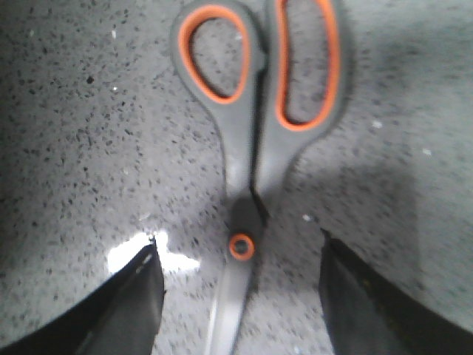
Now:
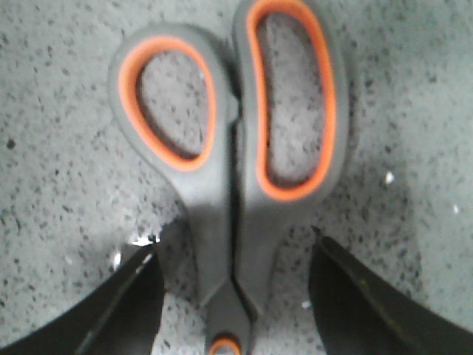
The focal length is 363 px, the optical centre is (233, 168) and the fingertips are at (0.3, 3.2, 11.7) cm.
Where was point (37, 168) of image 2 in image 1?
[108, 99]
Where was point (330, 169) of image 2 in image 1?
[331, 111]
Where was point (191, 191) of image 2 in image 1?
[224, 120]
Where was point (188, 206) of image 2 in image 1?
[221, 132]
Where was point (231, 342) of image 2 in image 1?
[247, 237]
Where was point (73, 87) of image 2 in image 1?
[141, 41]
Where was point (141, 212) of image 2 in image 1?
[184, 139]
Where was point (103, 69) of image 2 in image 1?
[165, 28]
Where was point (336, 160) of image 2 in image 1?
[336, 106]
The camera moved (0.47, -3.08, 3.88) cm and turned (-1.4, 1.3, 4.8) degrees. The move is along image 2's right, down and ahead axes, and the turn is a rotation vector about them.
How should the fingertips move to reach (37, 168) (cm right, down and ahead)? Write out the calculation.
Same point in image 1: (108, 99)
Lens distortion: small
Corrected for the turn = (108, 99) rotated by (1.4, -1.3, -4.8) degrees = (92, 100)
Parallax in y = 100 - 168 = -68 px
Pixels from centre = 100 - 168 = -68 px
Depth = (focal length * move down - pixels from centre * move ahead) / parallax = (363 * (-3.08) - (-68) * 3.88) / (-68) = (-1118.04 - (-263.84)) / (-68) = -854.2 / (-68) = 12.6 cm
Right of the camera = (x - centre x) * depth / focal length = (37 - 233) * 12.6 / 363 = -6.8 cm
Down from the camera = (y - centre y) * depth / focal length = (168 - 168) * 12.6 / 363 = 0.0 cm
From the fingertips = (right, down, depth) - fingertips = (-6.8, 0.0, 12.6) - (0.3, 3.2, 11.7) = (-7.1, -3.2, 0.9) cm
Between the fingers? no
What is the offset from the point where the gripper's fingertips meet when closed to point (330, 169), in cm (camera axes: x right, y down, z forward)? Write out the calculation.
Same point in image 1: (331, 111)
Lens distortion: small
Corrected for the turn = (331, 111) rotated by (1.4, -1.3, -4.8) degrees = (317, 95)
Parallax in y = 95 - 169 = -74 px
Pixels from centre = 95 - 168 = -73 px
Depth = (focal length * move down - pixels from centre * move ahead) / parallax = (363 * (-3.08) - (-73) * 3.88) / (-74) = (-1118.04 - (-283.24)) / (-74) = -834.8 / (-74) = 11.3 cm
Right of the camera = (x - centre x) * depth / focal length = (330 - 233) * 11.3 / 363 = 3.0 cm
Down from the camera = (y - centre y) * depth / focal length = (169 - 168) * 11.3 / 363 = 0.0 cm
From the fingertips = (right, down, depth) - fingertips = (3.0, 0.0, 11.3) - (0.3, 3.2, 11.7) = (2.7, -3.2, -0.4) cm
Between the fingers? no
